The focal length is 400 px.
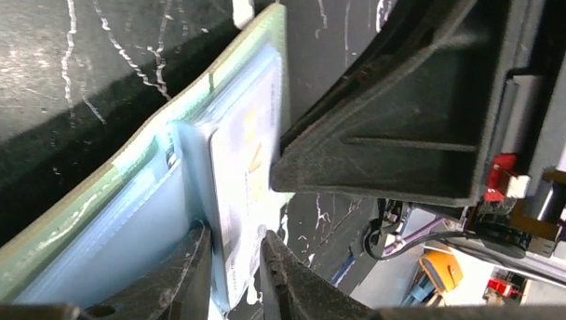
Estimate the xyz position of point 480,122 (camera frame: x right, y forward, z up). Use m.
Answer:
(0.070, 0.151, 0.013)

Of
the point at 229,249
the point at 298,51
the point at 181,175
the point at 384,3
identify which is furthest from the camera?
the point at 384,3

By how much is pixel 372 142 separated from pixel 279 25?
5.9 cm

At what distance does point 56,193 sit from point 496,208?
39.9 cm

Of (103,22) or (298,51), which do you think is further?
(298,51)

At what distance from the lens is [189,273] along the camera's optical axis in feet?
0.307

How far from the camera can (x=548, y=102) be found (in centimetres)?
14.4

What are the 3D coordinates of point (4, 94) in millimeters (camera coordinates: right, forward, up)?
(-65, 88, 15)

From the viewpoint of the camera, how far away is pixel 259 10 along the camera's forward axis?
159 mm

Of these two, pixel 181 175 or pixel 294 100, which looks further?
pixel 294 100

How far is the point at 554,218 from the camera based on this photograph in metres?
0.378

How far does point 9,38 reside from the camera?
0.086m

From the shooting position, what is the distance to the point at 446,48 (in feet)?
0.481

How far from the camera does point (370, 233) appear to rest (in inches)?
15.74

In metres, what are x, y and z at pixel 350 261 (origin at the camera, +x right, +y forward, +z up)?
(0.063, 0.382, -0.096)

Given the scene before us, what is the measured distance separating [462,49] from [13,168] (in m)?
0.144

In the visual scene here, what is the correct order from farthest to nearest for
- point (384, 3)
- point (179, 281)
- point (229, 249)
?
point (384, 3) > point (229, 249) > point (179, 281)

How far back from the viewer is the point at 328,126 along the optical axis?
0.162 metres

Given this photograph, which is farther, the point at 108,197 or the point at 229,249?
the point at 229,249

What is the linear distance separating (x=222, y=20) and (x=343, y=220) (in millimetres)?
216

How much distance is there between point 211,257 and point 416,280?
2.453 feet

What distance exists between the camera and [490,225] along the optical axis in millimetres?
409

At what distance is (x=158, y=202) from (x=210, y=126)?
27 millimetres
